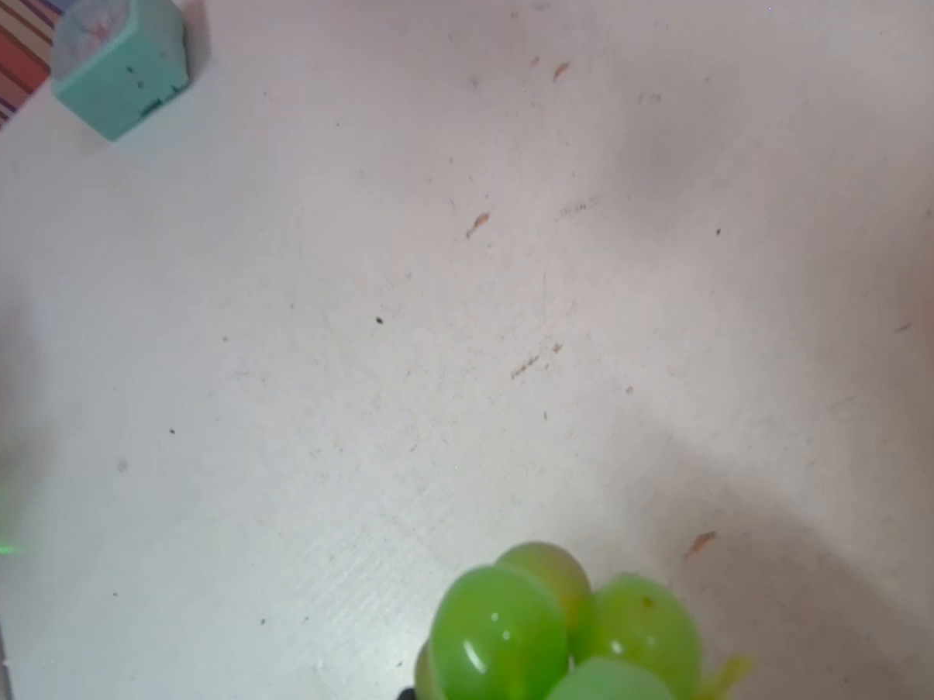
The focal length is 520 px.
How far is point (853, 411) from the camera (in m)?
0.128
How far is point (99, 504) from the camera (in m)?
0.204
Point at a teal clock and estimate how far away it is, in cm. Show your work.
Location: (118, 63)
Endpoints: (59, 101), (177, 8)
Size in pixels = √((177 - 59)² + (101 - 8)²) = 150 px
Real size ≈ 7.9 cm
Distance = focal length × real size / size in pixels = 520 × 7.9 / 150 = 27.4 cm
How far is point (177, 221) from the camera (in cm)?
24.4
